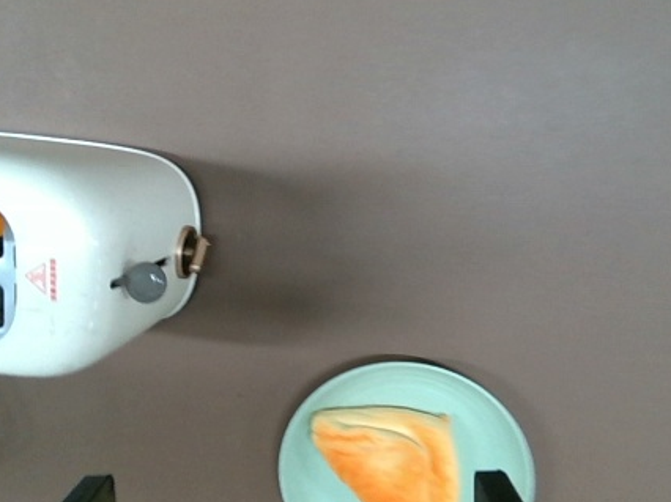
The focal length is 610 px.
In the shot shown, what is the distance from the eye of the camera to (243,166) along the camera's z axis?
1.553ft

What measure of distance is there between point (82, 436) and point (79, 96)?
292mm

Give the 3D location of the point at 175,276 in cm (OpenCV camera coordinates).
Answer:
(-11.4, 1.8, 43.5)

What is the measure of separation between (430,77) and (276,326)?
227 mm

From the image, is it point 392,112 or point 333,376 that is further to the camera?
point 333,376

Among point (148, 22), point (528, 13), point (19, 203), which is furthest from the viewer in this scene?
point (148, 22)

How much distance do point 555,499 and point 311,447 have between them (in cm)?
20.3

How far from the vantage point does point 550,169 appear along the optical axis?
0.444m

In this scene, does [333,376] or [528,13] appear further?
[333,376]

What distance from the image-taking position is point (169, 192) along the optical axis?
16.72 inches

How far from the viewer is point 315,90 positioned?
0.457m

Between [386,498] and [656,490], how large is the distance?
217 mm

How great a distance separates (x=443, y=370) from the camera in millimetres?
471

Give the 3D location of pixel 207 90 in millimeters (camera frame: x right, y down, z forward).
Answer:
(-98, -123, 467)

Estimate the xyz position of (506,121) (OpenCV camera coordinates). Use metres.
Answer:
(0.125, -0.094, 0.443)

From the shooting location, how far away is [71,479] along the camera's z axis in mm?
541

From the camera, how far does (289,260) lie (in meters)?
0.481

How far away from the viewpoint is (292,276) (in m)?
0.483

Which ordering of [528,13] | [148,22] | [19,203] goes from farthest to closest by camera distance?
[148,22] → [528,13] → [19,203]

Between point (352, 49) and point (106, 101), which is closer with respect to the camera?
point (352, 49)

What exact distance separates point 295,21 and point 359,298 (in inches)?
8.46

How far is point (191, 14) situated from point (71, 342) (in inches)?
10.30

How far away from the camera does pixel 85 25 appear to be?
471 millimetres
